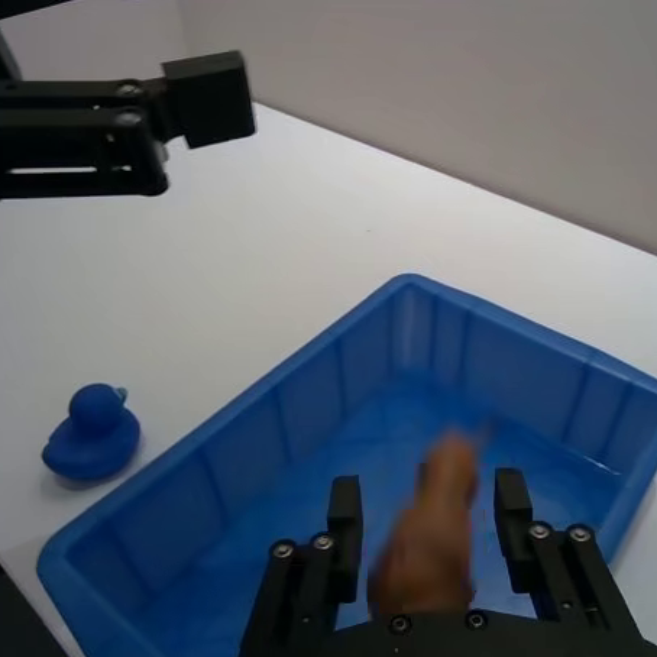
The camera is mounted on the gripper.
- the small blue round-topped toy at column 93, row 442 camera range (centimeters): 31.6
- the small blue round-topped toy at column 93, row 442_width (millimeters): 42
